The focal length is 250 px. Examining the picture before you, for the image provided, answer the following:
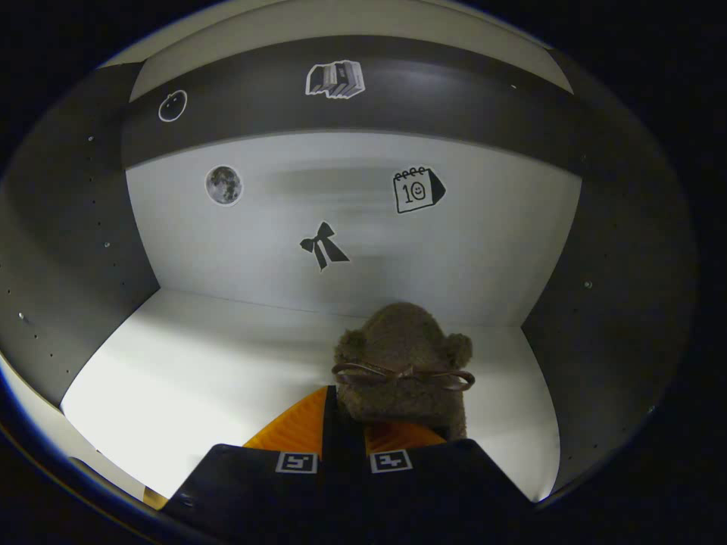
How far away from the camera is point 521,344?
219 millimetres

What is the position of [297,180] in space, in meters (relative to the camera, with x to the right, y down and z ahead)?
(-0.051, -0.084, 0.176)

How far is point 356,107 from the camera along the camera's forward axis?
14.0cm

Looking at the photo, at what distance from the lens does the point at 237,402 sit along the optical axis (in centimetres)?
15.0

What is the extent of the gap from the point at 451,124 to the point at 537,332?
0.791 feet

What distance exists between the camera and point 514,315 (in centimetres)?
23.5

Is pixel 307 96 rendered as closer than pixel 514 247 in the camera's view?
Yes

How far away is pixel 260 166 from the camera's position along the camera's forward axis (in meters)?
0.17

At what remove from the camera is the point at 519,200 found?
6.61 inches

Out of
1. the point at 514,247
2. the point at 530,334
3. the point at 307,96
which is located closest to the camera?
the point at 307,96

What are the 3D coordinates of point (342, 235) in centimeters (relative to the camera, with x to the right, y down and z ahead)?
(-1.7, -3.6, 20.1)

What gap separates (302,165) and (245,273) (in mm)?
139

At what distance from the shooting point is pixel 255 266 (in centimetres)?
22.6

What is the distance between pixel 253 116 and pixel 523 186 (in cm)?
23.1

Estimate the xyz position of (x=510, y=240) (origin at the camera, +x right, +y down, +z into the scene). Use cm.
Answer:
(13.4, -3.3, 18.9)

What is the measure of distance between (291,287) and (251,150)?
15.4 centimetres

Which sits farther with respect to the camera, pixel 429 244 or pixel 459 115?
pixel 429 244

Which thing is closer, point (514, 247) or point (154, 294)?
point (514, 247)

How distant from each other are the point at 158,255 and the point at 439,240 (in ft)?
1.06

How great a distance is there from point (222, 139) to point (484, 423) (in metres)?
0.35

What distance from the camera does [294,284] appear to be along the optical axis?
235mm

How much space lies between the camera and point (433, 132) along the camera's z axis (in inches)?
5.80

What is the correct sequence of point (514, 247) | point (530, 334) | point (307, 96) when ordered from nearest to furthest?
point (307, 96) → point (514, 247) → point (530, 334)
